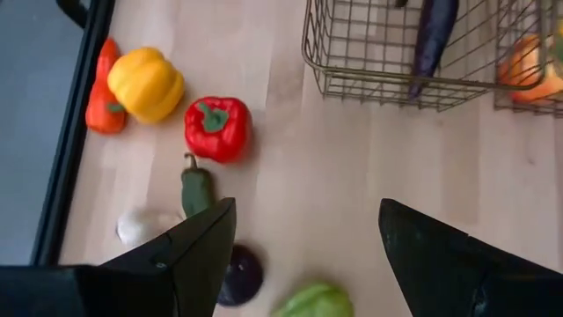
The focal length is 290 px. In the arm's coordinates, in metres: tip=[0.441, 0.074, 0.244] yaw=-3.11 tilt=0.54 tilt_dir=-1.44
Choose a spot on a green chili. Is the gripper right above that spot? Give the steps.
Green chili: at (195, 187)
Spot straight below the gripper: (305, 215)
Error right in the image: about -0.127 m
Error up in the image: about 0.032 m
Image right, in the arm's axes = (cos(yaw), sin(yaw)) = (cos(-3.11), sin(-3.11)) = (-1.000, -0.032)
Image up, in the arm's axes = (-sin(yaw), cos(yaw)) = (0.032, -1.000)
Move = error right * image right + error up * image up = -0.127 * (-1.000, -0.032) + 0.032 * (0.032, -1.000) = (0.128, -0.028) m
Goal = tip + move = (0.441, 0.074) + (0.128, -0.028) = (0.569, 0.046) m
Length of the move = sqrt(0.128^2 + (-0.028)^2) = 0.131 m
Lined up (within 0.02 m)? 0.131 >= 0.02, so no
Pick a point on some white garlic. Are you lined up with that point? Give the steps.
White garlic: at (141, 224)
Spot straight below the gripper: (305, 215)
Error right in the image: about -0.185 m
Error up in the image: about -0.011 m
Image right, in the arm's axes = (cos(yaw), sin(yaw)) = (cos(-3.11), sin(-3.11)) = (-1.000, -0.032)
Image up, in the arm's axes = (-sin(yaw), cos(yaw)) = (0.032, -1.000)
Move = error right * image right + error up * image up = -0.185 * (-1.000, -0.032) + (-0.011) * (0.032, -1.000) = (0.185, 0.017) m
Goal = tip + move = (0.441, 0.074) + (0.185, 0.017) = (0.626, 0.091) m
Length of the move = sqrt(0.185^2 + 0.017^2) = 0.186 m
Lined up (within 0.02 m)? 0.186 >= 0.02, so no
